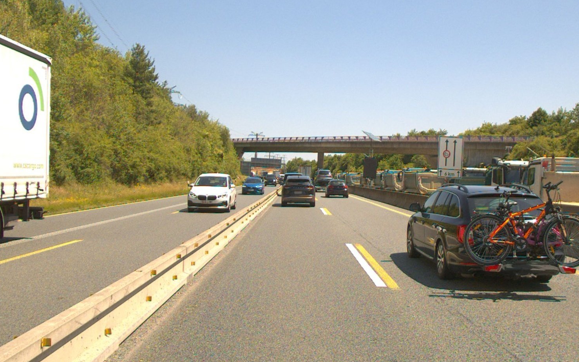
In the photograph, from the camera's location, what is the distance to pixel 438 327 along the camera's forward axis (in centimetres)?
655

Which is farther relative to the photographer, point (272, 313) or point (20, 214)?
point (20, 214)

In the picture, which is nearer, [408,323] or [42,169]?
[408,323]

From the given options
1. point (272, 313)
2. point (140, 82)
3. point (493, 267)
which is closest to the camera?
point (272, 313)

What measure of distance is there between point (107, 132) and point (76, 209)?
18988 mm

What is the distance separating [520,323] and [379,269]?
332 centimetres

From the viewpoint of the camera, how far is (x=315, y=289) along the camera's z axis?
8.76 metres

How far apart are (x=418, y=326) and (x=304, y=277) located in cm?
333

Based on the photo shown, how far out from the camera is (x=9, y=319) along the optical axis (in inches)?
271

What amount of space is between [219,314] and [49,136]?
31.3 ft

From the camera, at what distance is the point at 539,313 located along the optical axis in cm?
728

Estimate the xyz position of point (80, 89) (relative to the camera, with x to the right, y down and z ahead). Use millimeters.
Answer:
(-15959, -6664, 49041)

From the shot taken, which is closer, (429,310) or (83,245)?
(429,310)

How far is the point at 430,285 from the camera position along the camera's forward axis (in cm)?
924

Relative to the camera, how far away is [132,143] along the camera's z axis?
1991 inches

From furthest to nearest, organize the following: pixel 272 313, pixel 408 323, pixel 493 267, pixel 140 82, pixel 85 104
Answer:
pixel 140 82 > pixel 85 104 > pixel 493 267 > pixel 272 313 > pixel 408 323

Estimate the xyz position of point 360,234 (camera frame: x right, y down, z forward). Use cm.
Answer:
(193, 140, 1724)

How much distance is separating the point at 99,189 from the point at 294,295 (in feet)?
101

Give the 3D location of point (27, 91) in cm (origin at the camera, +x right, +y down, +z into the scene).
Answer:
(-564, -184, 1387)

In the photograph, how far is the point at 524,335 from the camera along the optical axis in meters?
6.25

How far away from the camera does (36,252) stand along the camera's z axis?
12367mm

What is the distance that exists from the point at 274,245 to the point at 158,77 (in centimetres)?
5682

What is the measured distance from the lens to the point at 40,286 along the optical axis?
8.74m
